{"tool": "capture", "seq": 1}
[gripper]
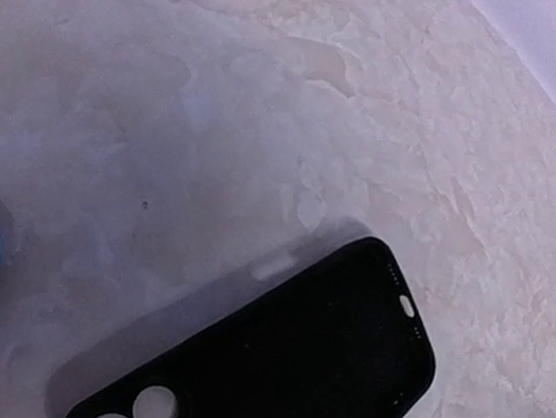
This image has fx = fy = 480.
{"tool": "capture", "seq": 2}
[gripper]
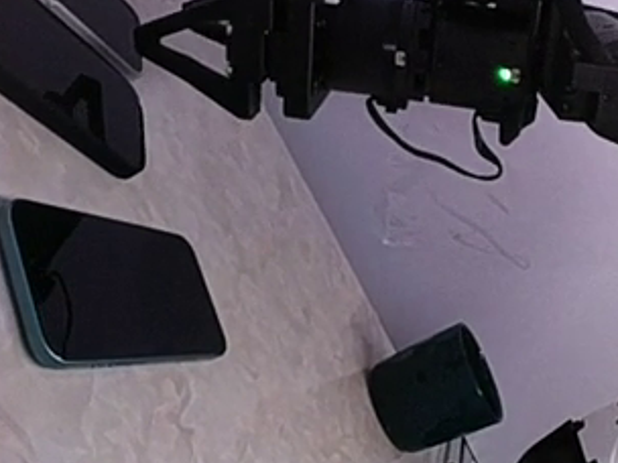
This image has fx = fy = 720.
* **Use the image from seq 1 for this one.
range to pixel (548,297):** 30.1cm
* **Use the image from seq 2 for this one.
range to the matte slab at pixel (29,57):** 32.5cm
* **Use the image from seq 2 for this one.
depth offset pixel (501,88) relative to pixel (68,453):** 10.3cm
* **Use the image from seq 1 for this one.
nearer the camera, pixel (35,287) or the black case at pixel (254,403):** pixel (35,287)
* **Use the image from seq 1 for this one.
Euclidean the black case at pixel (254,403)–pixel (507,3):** 40.0cm
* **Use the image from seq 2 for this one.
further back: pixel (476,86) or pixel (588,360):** pixel (588,360)
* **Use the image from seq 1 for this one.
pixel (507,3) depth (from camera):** 37.5cm
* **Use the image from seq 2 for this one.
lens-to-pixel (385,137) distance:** 73.4cm
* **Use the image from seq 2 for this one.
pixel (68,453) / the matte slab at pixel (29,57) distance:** 19.2cm
